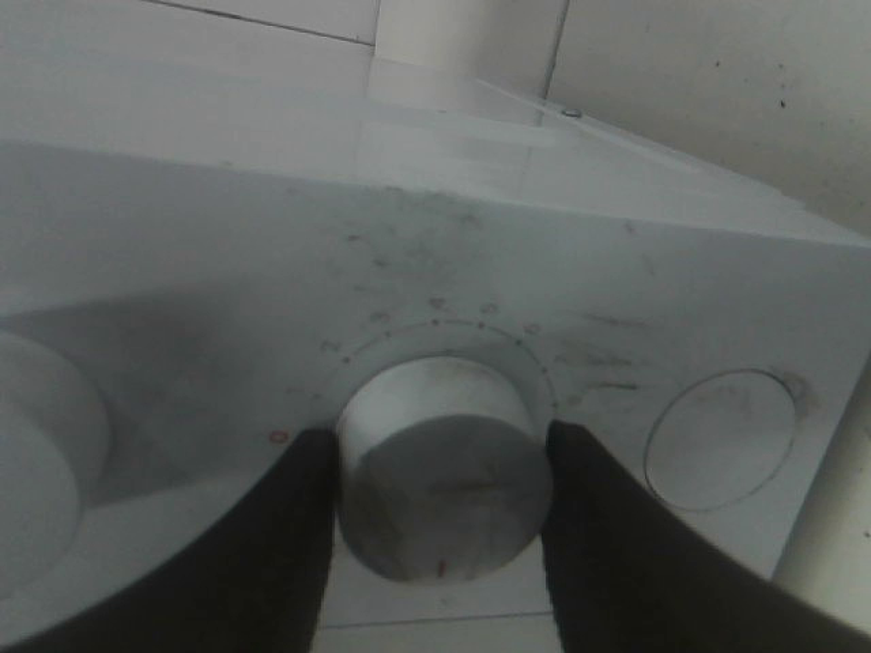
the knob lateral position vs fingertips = Right: 0.1 cm
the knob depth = 11.0 cm
